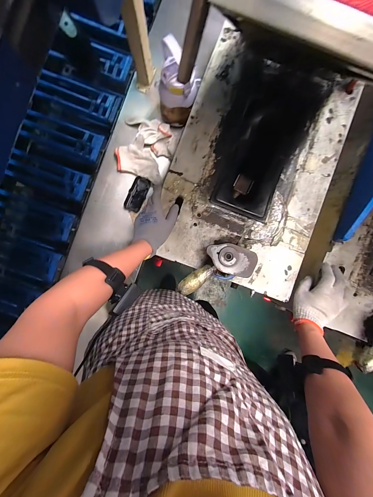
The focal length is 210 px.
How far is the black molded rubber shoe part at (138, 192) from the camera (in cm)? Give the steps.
Edges: (143, 177), (129, 212)
True size: about 11.7 cm
Apparent size = sqrt((143 - 129)^2 + (212 - 177)^2) = 38 px
Depth = focal length * true size / apparent size = 210 * 11.7 / 38 = 64.7 cm
